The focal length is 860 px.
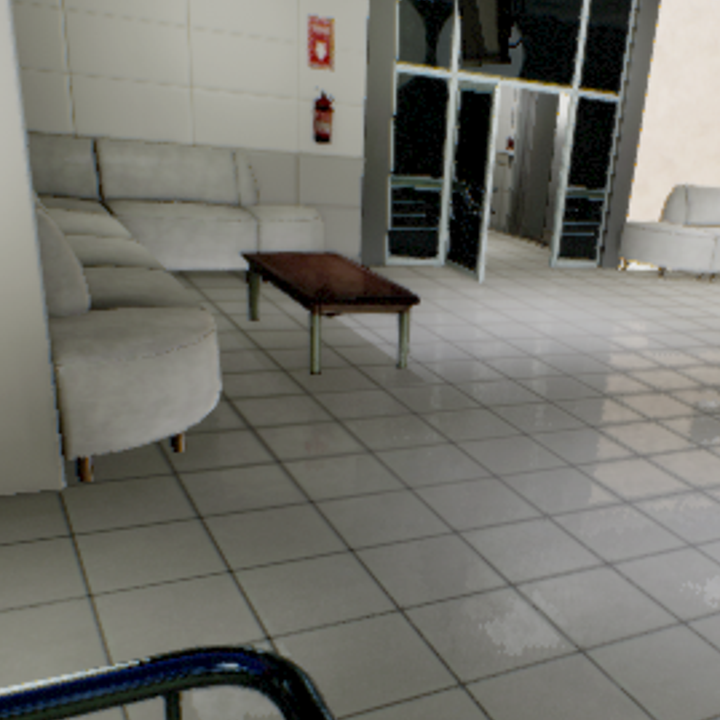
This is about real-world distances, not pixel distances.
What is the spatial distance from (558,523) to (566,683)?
126 cm

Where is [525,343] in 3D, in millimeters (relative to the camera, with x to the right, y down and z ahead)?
(1420, -115, 7139)

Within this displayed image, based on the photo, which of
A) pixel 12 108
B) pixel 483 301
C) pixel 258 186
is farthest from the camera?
pixel 258 186

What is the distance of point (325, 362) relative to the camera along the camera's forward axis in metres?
6.28

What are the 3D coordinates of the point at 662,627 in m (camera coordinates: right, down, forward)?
(1.18, 1.04, 3.08)

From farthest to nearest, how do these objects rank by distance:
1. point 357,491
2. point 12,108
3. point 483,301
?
point 483,301 → point 357,491 → point 12,108

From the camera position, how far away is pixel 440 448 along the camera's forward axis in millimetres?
4809

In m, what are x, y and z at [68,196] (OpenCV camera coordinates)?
(-2.42, -1.33, 8.44)

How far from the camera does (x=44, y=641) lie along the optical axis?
301cm

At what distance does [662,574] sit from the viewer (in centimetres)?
348

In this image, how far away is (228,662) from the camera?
132cm

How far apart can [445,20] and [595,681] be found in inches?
323

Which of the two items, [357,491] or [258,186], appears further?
[258,186]

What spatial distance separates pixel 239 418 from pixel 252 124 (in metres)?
4.78

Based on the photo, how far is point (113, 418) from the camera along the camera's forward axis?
4179mm

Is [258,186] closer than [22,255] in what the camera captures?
No

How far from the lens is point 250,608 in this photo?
3205 mm

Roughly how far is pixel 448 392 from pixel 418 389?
0.20 m

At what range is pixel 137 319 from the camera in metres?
4.54

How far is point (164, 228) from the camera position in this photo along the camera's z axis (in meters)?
8.17

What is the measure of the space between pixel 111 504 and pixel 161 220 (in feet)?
14.9

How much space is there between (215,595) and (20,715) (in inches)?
82.8

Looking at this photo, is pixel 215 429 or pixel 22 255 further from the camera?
pixel 215 429
